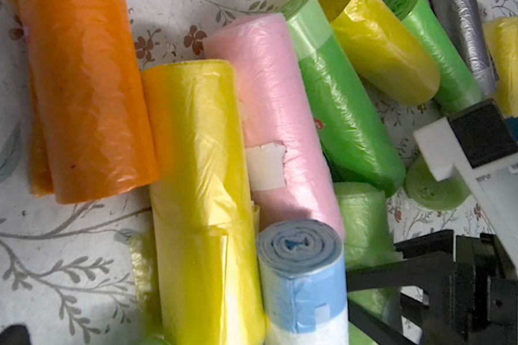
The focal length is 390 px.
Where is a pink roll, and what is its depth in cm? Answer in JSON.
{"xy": [288, 171], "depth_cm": 20.9}
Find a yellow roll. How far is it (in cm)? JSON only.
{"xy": [211, 304], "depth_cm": 17.2}
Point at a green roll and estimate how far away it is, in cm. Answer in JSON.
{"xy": [358, 149], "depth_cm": 26.4}
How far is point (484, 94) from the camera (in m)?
0.414
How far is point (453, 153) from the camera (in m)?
0.215
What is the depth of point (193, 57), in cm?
23.1
